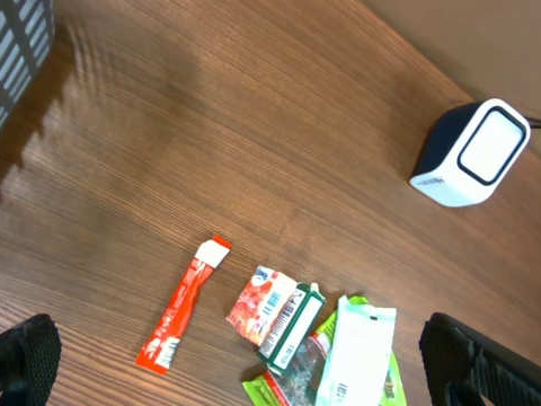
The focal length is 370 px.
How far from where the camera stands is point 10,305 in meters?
0.321

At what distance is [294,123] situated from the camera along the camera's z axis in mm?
442

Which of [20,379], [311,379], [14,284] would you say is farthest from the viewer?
[311,379]

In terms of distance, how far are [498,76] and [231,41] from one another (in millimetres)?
361

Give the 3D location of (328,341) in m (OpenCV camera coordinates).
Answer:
(0.068, 0.162, 0.435)

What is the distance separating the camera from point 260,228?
1.386 ft

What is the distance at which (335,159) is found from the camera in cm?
46.4

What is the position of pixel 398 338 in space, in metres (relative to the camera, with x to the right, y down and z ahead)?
(0.170, 0.181, 0.500)

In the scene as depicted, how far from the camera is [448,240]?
53.7 centimetres

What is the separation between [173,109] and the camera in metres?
0.384

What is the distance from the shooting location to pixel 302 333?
408mm

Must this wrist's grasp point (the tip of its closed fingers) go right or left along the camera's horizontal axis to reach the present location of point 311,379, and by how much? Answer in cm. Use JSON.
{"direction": "right", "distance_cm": 5.5}

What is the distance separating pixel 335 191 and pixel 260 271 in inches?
5.58

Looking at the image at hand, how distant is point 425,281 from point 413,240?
61mm

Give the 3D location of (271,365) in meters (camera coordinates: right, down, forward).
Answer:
(0.000, 0.175, 0.392)

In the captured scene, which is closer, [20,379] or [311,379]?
[20,379]

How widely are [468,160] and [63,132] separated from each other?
455 millimetres

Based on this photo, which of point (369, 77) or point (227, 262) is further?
point (369, 77)

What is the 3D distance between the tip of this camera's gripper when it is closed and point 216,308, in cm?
32.0

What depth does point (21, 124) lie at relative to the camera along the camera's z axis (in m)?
0.326

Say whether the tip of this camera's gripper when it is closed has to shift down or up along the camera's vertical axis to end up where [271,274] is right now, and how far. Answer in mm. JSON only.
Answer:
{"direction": "down", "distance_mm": 41}

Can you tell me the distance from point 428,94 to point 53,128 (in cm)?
47.5

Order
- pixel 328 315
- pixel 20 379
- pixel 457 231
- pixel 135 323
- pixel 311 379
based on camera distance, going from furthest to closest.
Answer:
pixel 457 231 → pixel 328 315 → pixel 311 379 → pixel 135 323 → pixel 20 379

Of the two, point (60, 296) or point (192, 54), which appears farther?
point (192, 54)

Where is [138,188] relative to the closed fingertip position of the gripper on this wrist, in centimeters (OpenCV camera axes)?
(-12.8, -4.8, 27.3)

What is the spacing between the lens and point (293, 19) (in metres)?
0.443

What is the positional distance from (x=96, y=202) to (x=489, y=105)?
45.4 centimetres
